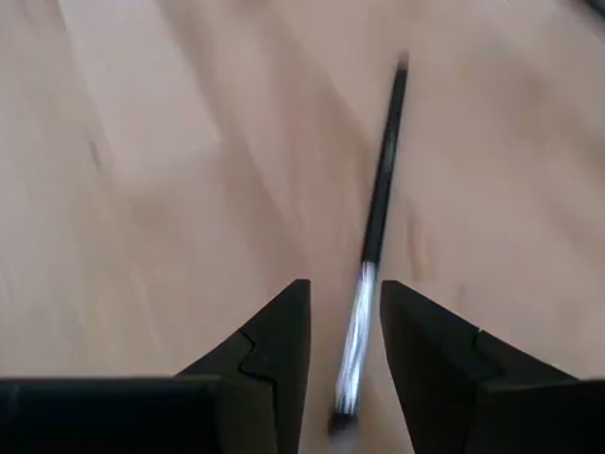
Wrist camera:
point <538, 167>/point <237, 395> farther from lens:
Point <538, 167>
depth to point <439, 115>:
18 cm
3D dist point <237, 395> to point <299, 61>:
17 cm
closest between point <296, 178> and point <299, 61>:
Point <296, 178>
